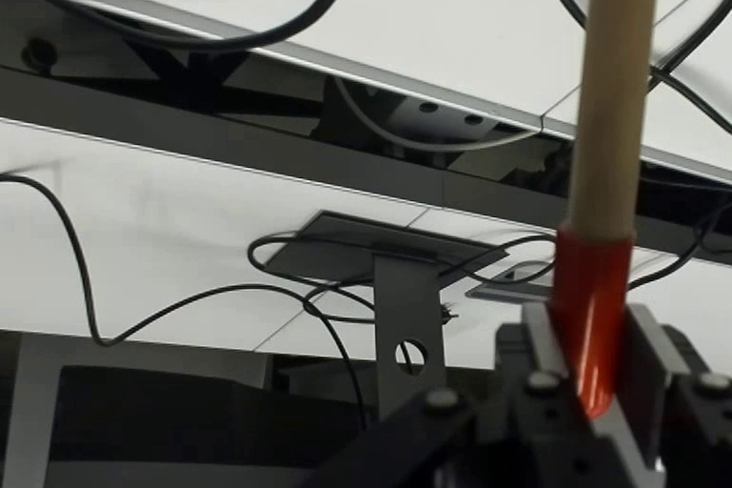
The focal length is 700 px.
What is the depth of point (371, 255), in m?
0.771
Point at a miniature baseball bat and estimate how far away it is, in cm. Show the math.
Location: (618, 89)
Edges: (572, 166), (638, 174)
Span in the image = √((638 - 572)² + (174 - 166)²) = 66 px
Actual span ≈ 1.5 cm
Distance from the camera = focal length × actual span / span in the image = 700 × 1.5 / 66 = 15.9 cm
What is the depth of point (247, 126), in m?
0.582
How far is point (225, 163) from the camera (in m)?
0.576
